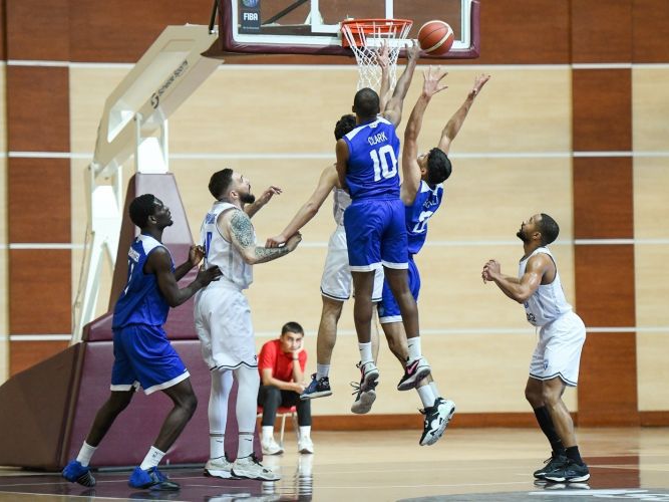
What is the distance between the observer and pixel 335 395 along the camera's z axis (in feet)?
88.4

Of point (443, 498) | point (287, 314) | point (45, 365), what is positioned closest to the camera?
point (443, 498)

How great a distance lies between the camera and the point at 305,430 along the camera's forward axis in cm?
2247

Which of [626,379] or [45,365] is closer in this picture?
[45,365]

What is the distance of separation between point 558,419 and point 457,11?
126 inches

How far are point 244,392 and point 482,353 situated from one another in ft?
34.9

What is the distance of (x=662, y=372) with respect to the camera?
27498mm

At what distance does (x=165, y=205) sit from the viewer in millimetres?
19630

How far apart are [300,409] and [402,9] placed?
5894mm

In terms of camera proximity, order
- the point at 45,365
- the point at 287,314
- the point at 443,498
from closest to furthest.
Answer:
the point at 443,498
the point at 45,365
the point at 287,314

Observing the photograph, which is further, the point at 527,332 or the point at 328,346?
the point at 527,332

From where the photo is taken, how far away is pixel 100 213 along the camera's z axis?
72.3 ft

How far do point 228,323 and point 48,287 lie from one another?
9.60m

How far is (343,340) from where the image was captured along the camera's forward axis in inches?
1059

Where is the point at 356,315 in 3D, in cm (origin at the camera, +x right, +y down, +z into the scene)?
(15, 43, 1585)

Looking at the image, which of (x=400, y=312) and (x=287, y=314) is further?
(x=287, y=314)

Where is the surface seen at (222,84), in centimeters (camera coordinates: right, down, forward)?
(-128, -190, 2715)

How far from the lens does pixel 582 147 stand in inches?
1083

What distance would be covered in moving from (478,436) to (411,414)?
4.88 ft

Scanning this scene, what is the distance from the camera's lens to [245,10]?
17.0m

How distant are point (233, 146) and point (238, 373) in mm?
10307

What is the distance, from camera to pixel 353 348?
2689 centimetres

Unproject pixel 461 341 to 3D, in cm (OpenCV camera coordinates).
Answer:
(146, 104, 2727)
